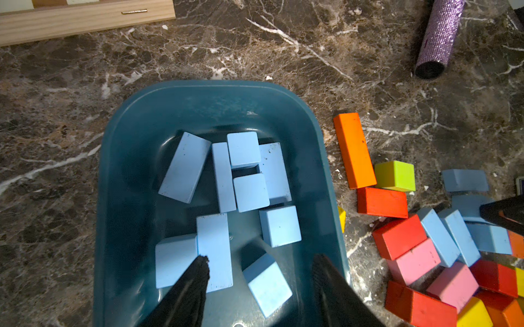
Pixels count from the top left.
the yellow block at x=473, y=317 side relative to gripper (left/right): right
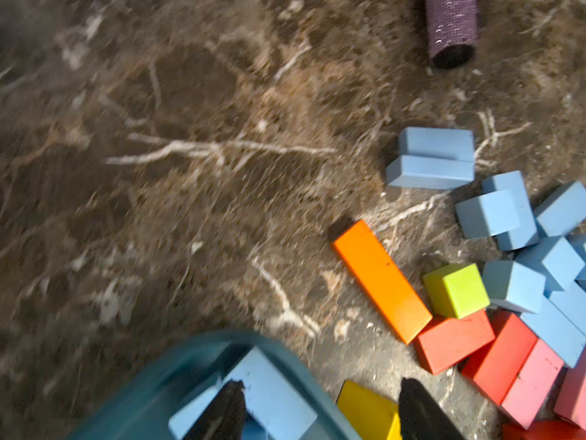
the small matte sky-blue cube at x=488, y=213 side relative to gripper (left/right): right
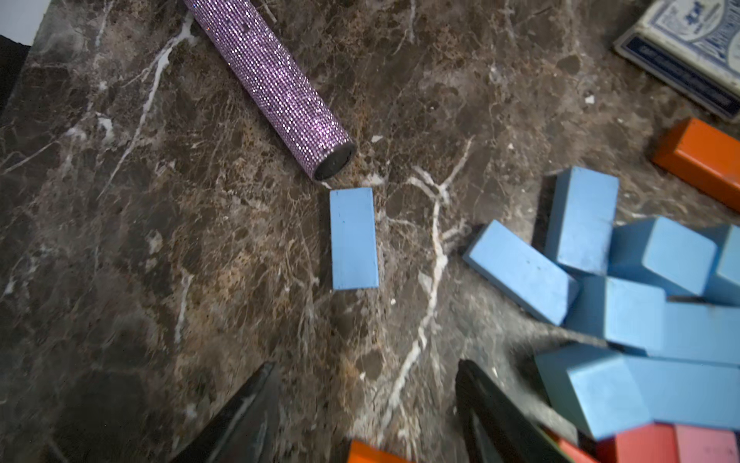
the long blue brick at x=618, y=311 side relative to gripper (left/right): right
